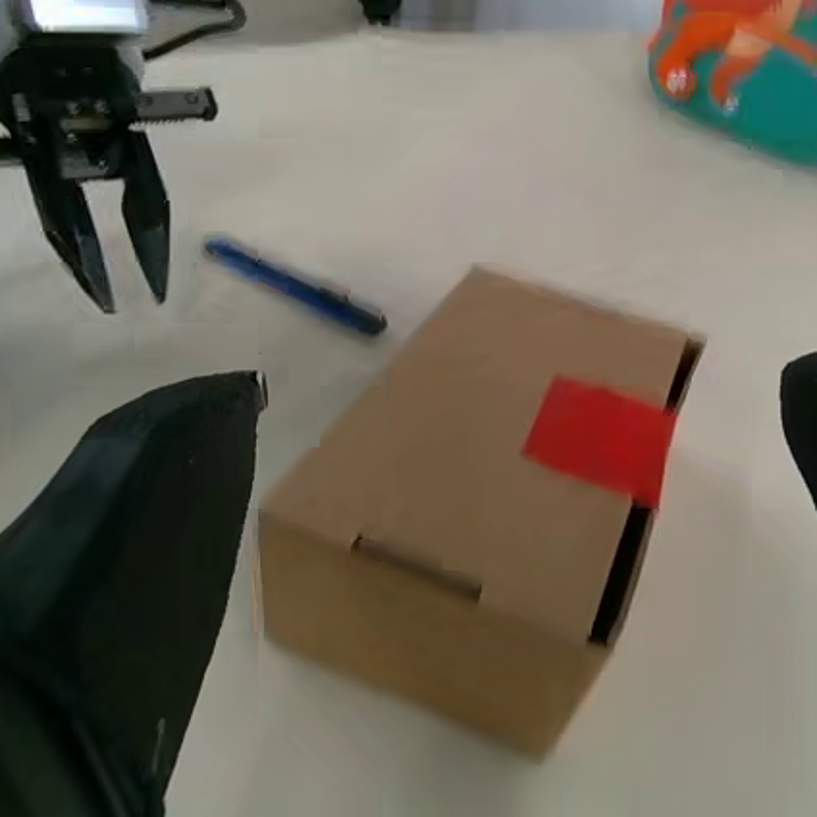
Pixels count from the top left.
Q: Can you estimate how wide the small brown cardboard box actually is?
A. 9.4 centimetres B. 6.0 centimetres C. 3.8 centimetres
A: A.
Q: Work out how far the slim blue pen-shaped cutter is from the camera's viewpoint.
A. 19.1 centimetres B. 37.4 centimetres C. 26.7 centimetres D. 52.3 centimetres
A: B.
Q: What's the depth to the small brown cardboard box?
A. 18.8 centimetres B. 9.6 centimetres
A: A.
